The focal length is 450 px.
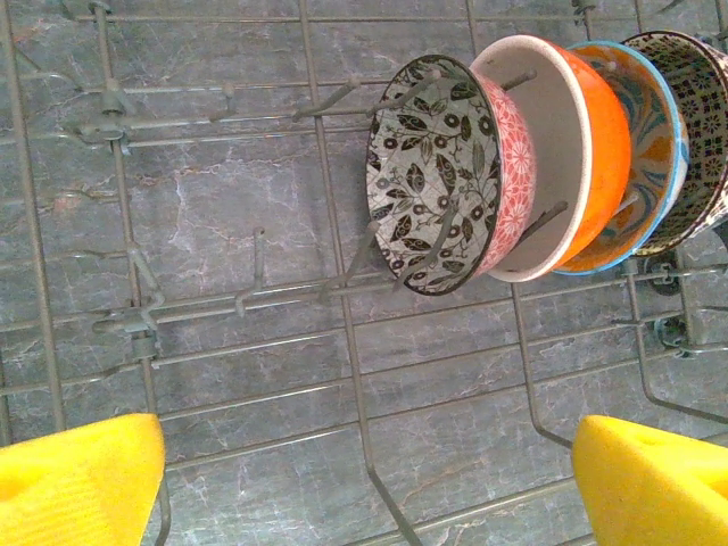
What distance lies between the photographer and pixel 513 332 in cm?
31.5

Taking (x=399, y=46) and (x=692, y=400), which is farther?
(x=692, y=400)

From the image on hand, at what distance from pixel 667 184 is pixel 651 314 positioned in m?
0.185

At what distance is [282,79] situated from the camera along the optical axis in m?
0.289

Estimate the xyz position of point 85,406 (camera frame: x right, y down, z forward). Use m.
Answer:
(-0.160, 0.078, 0.249)

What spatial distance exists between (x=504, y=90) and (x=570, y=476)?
0.268 m

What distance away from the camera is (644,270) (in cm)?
33.6

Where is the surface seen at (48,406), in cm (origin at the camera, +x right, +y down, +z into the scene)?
(-17.8, 7.6, 24.5)

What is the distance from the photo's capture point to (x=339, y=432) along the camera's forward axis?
0.924 feet

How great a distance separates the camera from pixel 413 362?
29.6 centimetres

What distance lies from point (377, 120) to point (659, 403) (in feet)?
0.880

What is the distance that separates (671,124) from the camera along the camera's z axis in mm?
192

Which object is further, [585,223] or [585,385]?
[585,385]

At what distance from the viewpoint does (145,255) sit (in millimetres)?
265

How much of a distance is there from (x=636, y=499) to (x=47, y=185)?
304 mm

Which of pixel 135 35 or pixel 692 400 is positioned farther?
pixel 692 400

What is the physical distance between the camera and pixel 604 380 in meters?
0.330

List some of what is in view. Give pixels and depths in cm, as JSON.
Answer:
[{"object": "black-and-white leaf-patterned bowl", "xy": [432, 171], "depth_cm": 27.5}, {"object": "rack", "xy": [341, 330], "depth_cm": 28.4}, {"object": "white-lined orange bowl", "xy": [604, 142], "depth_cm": 17.5}, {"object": "dark patterned bowl", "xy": [695, 104], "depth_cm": 20.4}, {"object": "blue-rimmed bowl", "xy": [651, 137], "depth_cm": 21.1}]
